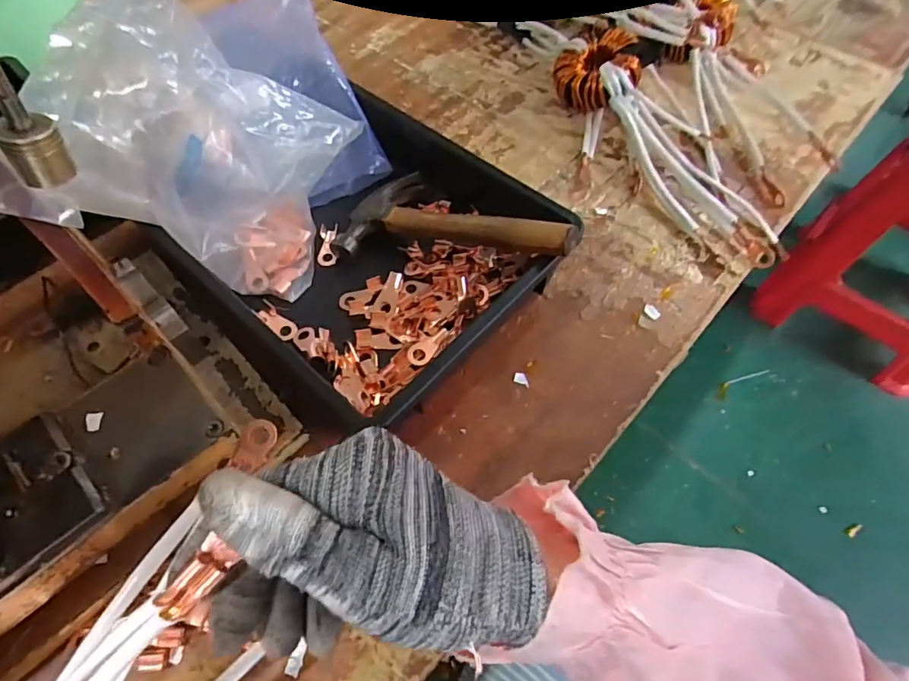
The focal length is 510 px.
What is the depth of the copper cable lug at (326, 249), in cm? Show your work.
Opposite edges: (324, 225), (324, 267)
True size across the line of sight ≈ 4.0 cm
Apparent size = 267 − 225 = 42 px
Distance from the camera = focal length × true size / apparent size = 510 × 4.0 / 42 = 48.6 cm
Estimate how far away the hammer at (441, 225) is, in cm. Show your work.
Opposite edges: (336, 236), (580, 238)
True size across the line of sight ≈ 21.3 cm
Apparent size = √((580 − 336)² + (238 − 236)²) = 244 px
Distance from the camera = focal length × true size / apparent size = 510 × 21.3 / 244 = 44.5 cm
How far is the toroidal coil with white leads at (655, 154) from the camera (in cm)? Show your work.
Opposite edges: (596, 25), (764, 266)
True size across the line of sight ≈ 30.6 cm
Apparent size = √((764 − 596)² + (266 − 25)²) = 294 px
Distance from the camera = focal length × true size / apparent size = 510 × 30.6 / 294 = 53.1 cm
